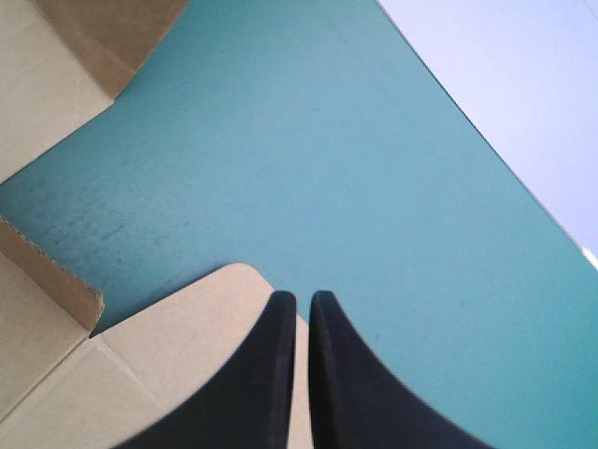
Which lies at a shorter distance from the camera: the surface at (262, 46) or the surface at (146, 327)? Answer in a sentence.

Comparing the surface at (262, 46) and the surface at (146, 327), the smaller distance from the camera belongs to the surface at (146, 327).

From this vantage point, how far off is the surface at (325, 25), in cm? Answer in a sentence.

Measured from the camera, the surface at (325, 25) is 37.5 cm away.

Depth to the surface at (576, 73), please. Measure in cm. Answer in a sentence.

The depth of the surface at (576, 73) is 50.9 cm.

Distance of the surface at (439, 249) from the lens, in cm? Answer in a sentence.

The camera is separated from the surface at (439, 249) by 39.7 cm.

